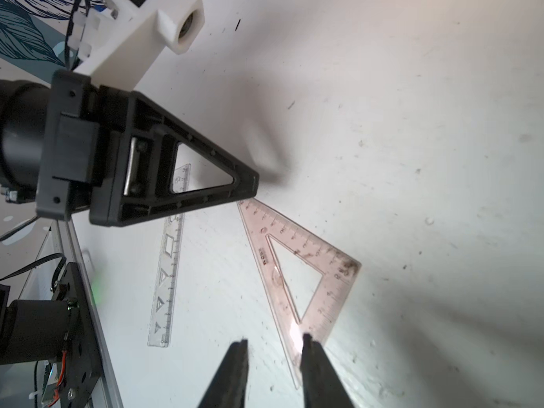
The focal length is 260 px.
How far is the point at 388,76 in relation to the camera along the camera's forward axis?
15.3cm

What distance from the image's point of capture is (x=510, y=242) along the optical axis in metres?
0.10

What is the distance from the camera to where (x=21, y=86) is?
125mm

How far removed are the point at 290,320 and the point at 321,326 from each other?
0.75 inches

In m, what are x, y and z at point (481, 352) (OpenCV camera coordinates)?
(0.079, 0.052, 0.101)

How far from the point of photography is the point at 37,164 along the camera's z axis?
12.5 cm

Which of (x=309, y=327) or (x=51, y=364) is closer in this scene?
(x=309, y=327)

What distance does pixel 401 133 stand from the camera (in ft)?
0.46

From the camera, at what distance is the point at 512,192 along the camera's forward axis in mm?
106

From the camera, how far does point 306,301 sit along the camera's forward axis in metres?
0.15

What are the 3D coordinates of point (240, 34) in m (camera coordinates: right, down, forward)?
(-0.032, -0.161, 0.268)

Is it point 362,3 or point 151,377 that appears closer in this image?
point 362,3

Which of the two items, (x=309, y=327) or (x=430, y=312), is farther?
(x=309, y=327)

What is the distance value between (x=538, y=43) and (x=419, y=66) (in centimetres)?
4.6

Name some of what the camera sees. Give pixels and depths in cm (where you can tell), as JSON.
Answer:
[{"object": "clear ruler", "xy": [166, 264]}, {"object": "pink set square", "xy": [305, 237], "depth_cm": 16.0}, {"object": "white desk", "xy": [464, 133], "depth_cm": 12.2}]

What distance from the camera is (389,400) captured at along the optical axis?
114 mm

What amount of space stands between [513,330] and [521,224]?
3.7 centimetres

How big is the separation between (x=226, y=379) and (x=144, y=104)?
0.12 m
